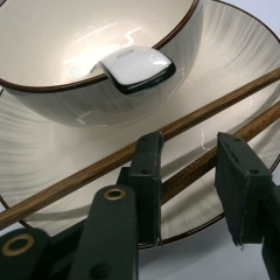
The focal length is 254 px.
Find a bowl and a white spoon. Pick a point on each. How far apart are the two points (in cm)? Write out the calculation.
Bowl: pixel (27, 35), depth: about 14.9 cm
White spoon: pixel (134, 67), depth: about 7.3 cm
Gap in the image plane: about 8.3 cm
Depth gap = 14.9 - 7.3 = 7.6 cm
Straight-line distance = sqrt(gap in the image plane^2 + depth gap^2) = sqrt(8.3^2 + 7.6^2) = 11.3 cm
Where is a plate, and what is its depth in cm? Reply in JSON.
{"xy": [243, 64], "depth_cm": 16.6}
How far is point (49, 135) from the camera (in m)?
0.171
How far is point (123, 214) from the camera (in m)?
0.062
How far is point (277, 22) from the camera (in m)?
0.198
